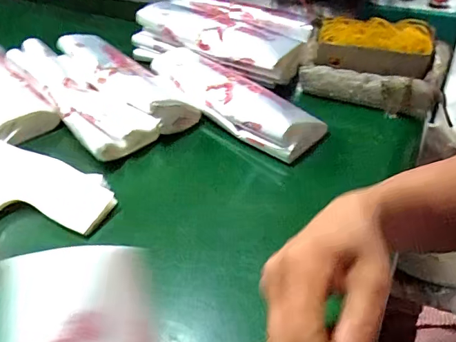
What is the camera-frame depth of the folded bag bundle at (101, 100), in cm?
64.3
